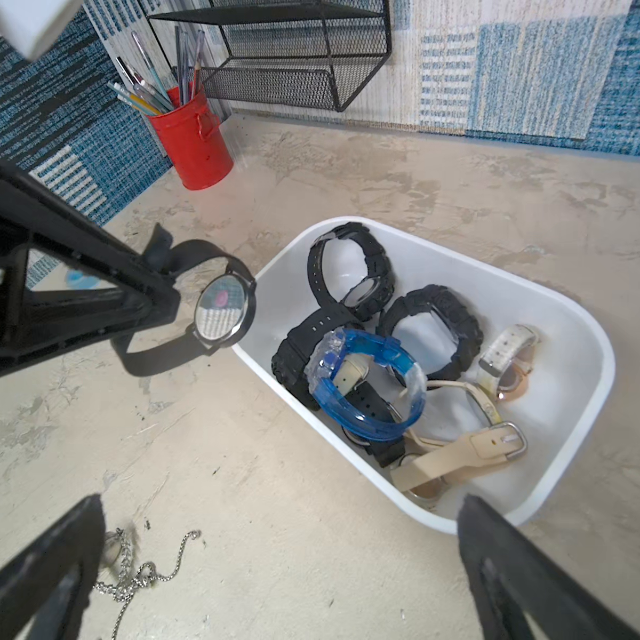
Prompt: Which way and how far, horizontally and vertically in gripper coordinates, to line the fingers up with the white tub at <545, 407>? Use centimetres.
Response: right: 18.6cm, then down: 8.0cm

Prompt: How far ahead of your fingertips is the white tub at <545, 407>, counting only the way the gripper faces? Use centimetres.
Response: 14.1cm

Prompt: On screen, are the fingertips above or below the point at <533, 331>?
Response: below

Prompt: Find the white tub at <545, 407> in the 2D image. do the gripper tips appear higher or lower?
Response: lower

